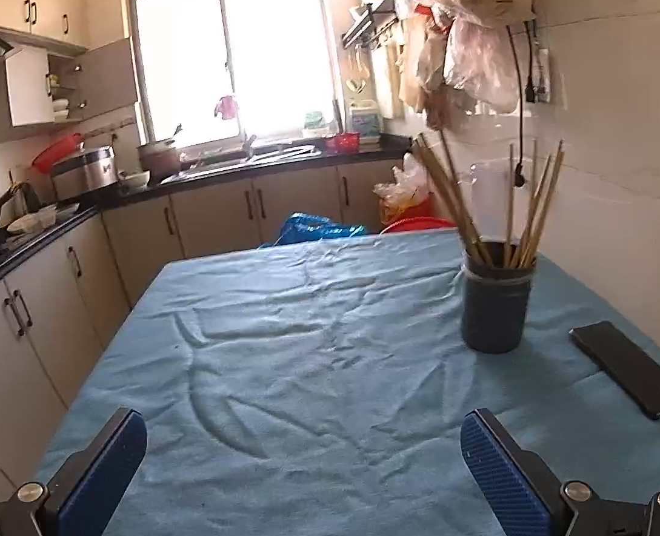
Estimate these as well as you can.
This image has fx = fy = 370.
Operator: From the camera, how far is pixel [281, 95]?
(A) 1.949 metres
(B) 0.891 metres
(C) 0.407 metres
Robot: A
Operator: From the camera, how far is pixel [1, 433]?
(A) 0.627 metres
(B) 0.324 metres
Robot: A
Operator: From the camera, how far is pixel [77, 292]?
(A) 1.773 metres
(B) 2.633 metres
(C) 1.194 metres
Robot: C
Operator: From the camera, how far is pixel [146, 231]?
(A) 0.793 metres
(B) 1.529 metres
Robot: B
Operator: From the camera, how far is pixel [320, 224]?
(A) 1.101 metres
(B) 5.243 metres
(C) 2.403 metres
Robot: A
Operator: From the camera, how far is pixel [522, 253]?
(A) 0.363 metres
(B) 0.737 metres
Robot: A
